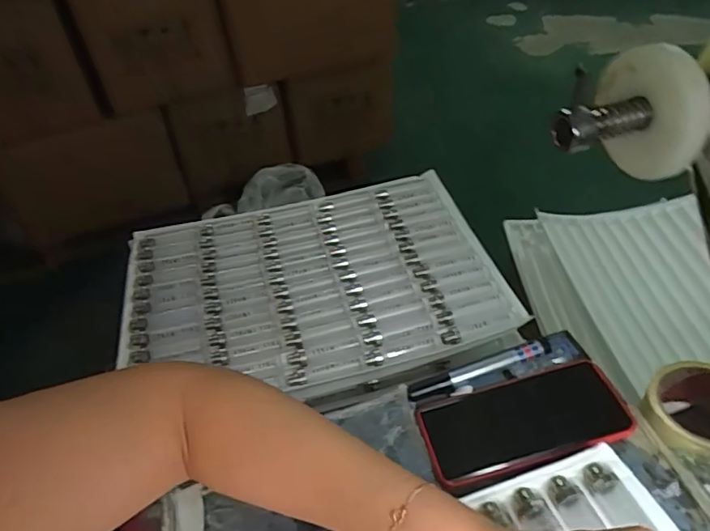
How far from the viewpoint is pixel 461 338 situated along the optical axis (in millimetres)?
606

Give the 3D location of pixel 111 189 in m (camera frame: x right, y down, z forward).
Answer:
(-0.714, -0.225, 1.621)

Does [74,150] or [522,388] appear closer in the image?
[522,388]

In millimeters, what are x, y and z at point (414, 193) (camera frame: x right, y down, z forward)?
(90, -109, 831)

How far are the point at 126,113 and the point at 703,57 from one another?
1509mm

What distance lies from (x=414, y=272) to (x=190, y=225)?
0.341m

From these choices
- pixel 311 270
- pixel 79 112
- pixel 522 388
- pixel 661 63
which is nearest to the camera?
pixel 661 63

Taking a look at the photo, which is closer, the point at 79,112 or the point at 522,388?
the point at 522,388

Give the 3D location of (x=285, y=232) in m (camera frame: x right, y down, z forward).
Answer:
(-0.100, -0.047, 0.794)

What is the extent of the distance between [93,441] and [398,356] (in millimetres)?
372

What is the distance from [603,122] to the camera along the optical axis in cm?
32.5

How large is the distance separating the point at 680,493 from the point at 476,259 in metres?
0.351

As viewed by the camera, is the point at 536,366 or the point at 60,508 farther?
the point at 536,366

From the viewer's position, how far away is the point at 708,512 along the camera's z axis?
1.244ft

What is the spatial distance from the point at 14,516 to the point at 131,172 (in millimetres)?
1519

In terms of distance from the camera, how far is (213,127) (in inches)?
65.07

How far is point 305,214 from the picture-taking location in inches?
32.26

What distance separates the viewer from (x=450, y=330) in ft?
2.031

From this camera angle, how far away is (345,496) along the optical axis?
275 mm

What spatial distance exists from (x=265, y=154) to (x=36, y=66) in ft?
2.128

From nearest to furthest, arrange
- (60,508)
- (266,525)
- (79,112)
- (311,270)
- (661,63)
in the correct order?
1. (60,508)
2. (661,63)
3. (266,525)
4. (311,270)
5. (79,112)

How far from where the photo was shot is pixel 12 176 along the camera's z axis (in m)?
1.532

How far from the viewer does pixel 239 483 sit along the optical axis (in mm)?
301
